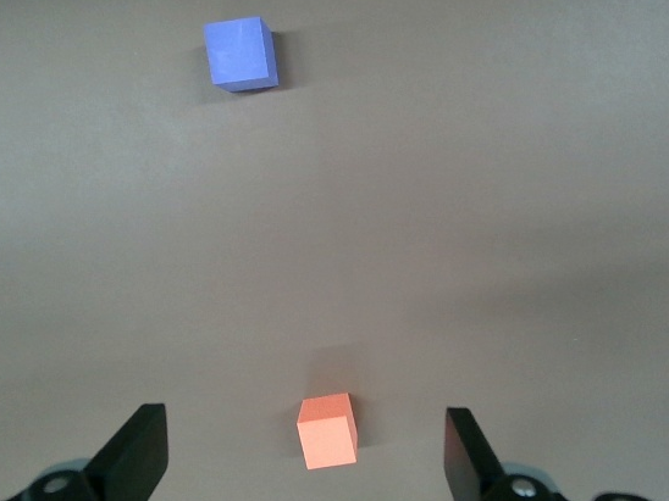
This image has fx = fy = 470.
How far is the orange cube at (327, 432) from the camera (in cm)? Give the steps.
Physical size: about 8.2 cm
Edges: (321, 397), (333, 465)
Apparent size = sqrt((333 - 321)^2 + (465 - 397)^2) = 69 px
Depth = focal length * physical size / apparent size = 470 * 8.2 / 69 = 55.9 cm
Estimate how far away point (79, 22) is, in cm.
53.6
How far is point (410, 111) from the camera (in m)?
0.541
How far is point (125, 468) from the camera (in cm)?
12.0
